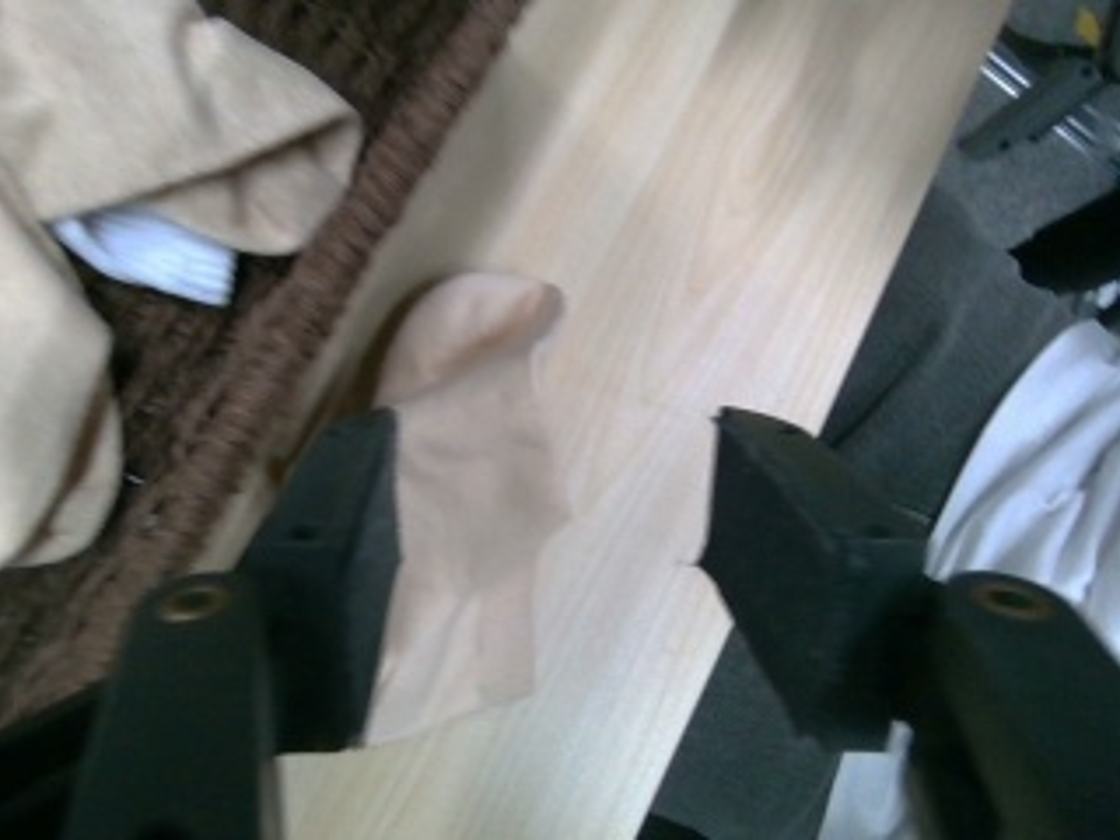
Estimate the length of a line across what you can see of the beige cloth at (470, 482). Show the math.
True span ≈ 14.2 cm
Edges: (461, 712), (479, 275)
Span in pixels = √((479 - 461)² + (712 - 275)²) = 437 px
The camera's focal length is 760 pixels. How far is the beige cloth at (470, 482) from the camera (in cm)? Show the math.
Depth = focal length × true span / span in pixels = 760 × 14.2 / 437 = 24.7 cm
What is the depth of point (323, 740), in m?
0.076
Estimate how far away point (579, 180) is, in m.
0.265
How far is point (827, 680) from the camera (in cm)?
7.6
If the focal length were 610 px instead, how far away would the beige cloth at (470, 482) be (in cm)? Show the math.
Depth = focal length × true span / span in pixels = 610 × 14.2 / 437 = 19.8 cm
